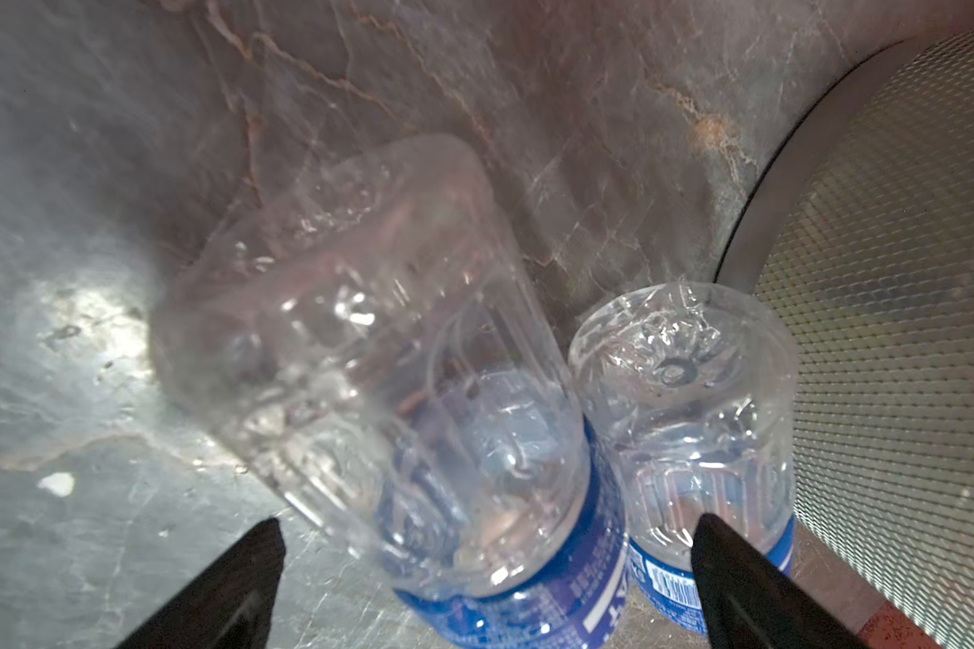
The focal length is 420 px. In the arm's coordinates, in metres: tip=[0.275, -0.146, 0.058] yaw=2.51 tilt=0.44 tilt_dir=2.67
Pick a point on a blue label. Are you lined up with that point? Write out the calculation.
Blue label: at (530, 628)
Spot straight below the gripper: (483, 543)
Offset right in the picture ≈ 0.007 m
Offset up in the picture ≈ -0.016 m
Picture right, in the arm's axes = (cos(yaw), sin(yaw)) = (cos(2.51), sin(2.51)) = (-0.807, 0.590)
Picture up, in the arm's axes = (-sin(yaw), cos(yaw)) = (-0.590, -0.807)
Move = offset right · picture right + offset up · picture up = 0.007 · (-0.807, 0.590) + (-0.016) · (-0.590, -0.807) = (0.004, 0.017) m
New position = tip + move = (0.275, -0.146) + (0.004, 0.017) = (0.279, -0.129) m
Distance to move = √(0.004² + 0.017²) = 0.017 m
Lined up (within 0.02 m)? 0.017 < 0.02, so yes
